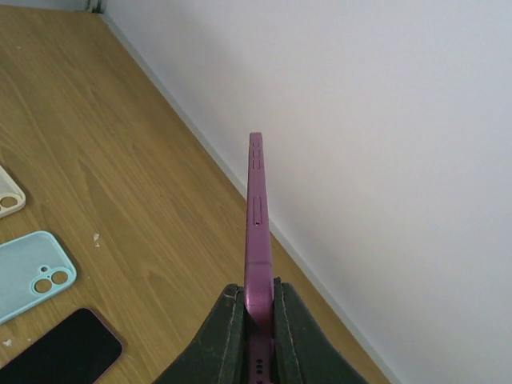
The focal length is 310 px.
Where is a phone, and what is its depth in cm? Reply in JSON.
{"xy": [78, 350], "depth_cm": 31.9}
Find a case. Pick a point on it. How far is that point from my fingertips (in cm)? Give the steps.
Where the fingertips would meet: pixel (258, 300), depth ≈ 9.6 cm
Case: pixel (33, 258), depth ≈ 34.7 cm
Ahead = object depth − fingertip depth = 34.7 − 9.6 = 25.1 cm
Right of the fingertips ≈ -25.2 cm
Down from the fingertips ≈ 4.0 cm
Straight-line distance = √(ahead² + right² + down²) = √(25.1² + (-25.2)² + 4.0²) = 35.8 cm
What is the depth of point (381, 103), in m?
0.409
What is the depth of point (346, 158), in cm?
46.6
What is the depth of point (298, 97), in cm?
47.8
